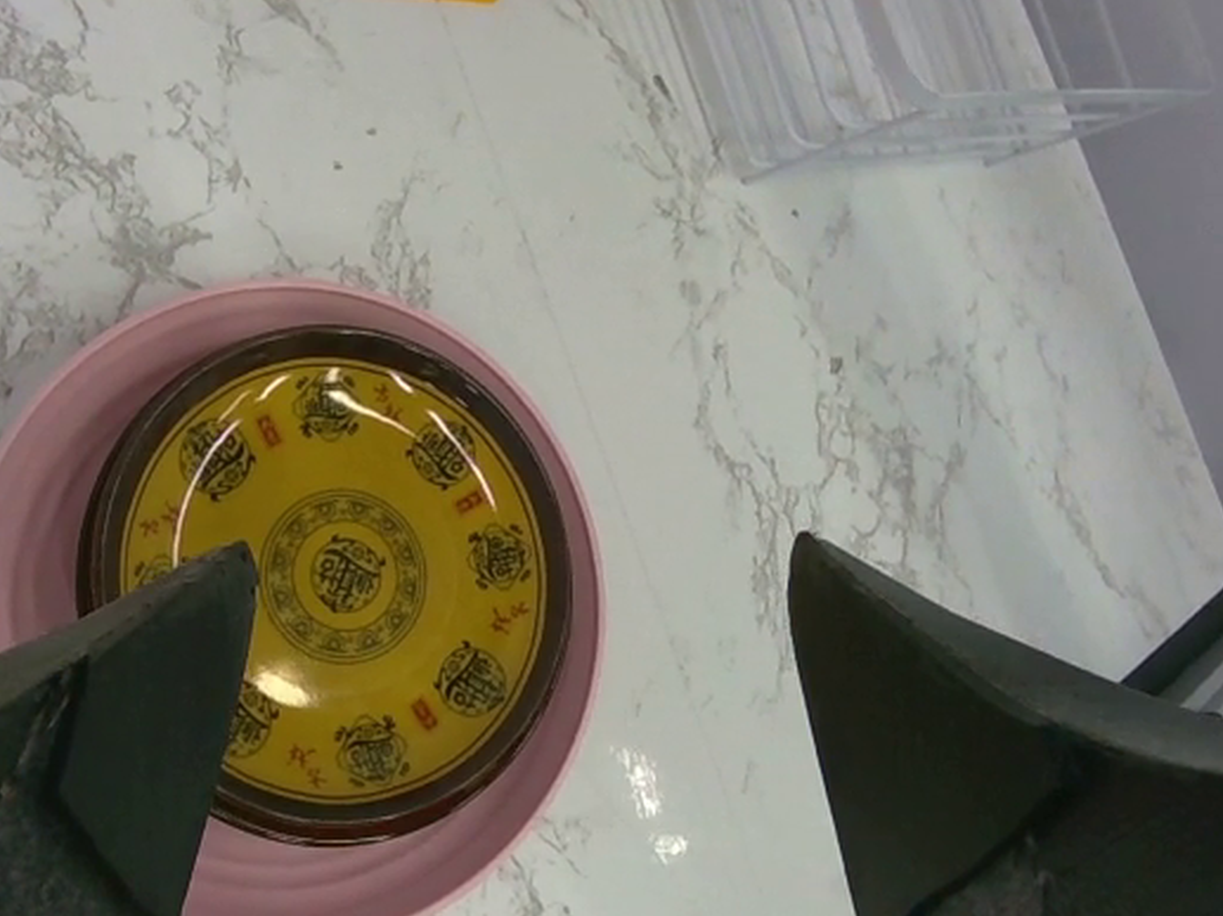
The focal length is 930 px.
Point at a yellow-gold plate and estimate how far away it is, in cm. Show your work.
Position in the image: (389, 500)
Opposite edges: (201, 362), (475, 788)
Size in pixels = √((475 - 201)² + (788 - 362)²) = 507 px
True size ≈ 15.2 cm
Depth = focal length × true size / size in pixels = 930 × 15.2 / 507 = 27.9 cm
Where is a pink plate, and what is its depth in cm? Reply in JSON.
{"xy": [263, 898], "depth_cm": 25.3}
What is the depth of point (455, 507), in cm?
31.7
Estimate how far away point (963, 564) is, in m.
0.48
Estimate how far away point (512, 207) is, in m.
0.38
